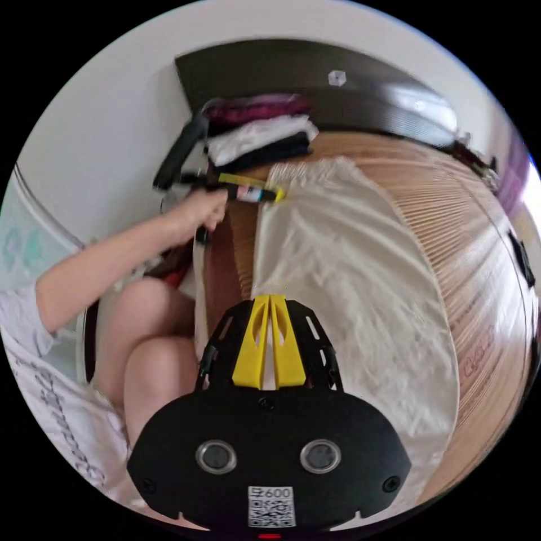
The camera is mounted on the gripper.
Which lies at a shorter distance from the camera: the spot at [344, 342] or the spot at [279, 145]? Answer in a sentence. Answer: The spot at [344, 342] is in front.
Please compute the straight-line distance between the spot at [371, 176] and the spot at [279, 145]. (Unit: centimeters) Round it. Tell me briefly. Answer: approx 47 centimeters
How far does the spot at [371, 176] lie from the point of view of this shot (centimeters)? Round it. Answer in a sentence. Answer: The depth is 57 centimeters.
